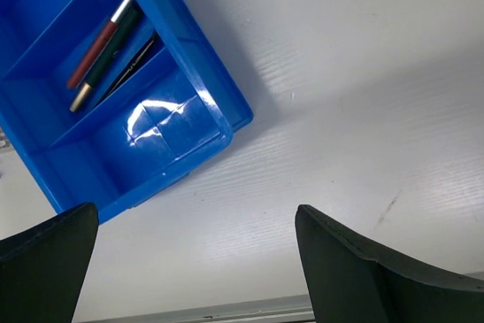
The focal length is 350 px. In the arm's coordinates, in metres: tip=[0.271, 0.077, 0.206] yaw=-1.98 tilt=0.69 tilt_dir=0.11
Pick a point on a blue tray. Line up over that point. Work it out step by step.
Blue tray: at (19, 19)
Where the gripper would land: (283, 133)
Gap right in the image ~ -0.294 m
Gap up in the image ~ 0.111 m
Image right, in the arm's axes = (cos(yaw), sin(yaw)) = (cos(-1.98), sin(-1.98)) = (-0.398, -0.917)
Image up, in the arm's axes = (-sin(yaw), cos(yaw)) = (0.917, -0.398)
Move = gap right * image right + gap up * image up = -0.294 * (-0.398, -0.917) + 0.111 * (0.917, -0.398) = (0.219, 0.225) m
Target = tip + move = (0.271, 0.077) + (0.219, 0.225) = (0.490, 0.302) m
Distance to move = sqrt(0.219**2 + 0.225**2) = 0.314 m
Already lined up (within 0.02 m)? 0.314 >= 0.02, so no
